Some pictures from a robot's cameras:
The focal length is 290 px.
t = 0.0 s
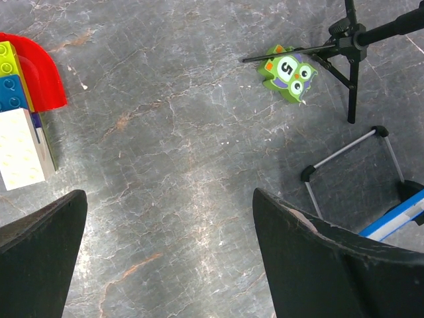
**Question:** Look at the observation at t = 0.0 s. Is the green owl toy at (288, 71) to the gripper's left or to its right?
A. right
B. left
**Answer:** A

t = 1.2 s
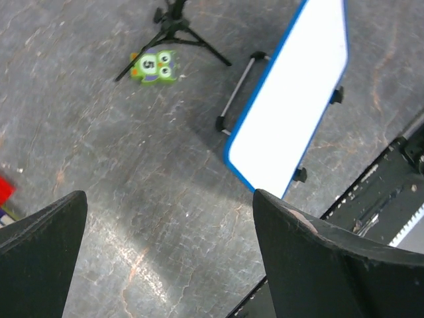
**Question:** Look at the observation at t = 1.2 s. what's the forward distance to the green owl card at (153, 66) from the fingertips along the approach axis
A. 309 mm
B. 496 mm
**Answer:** A

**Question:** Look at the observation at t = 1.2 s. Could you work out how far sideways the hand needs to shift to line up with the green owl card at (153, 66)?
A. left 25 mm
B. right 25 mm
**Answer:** A

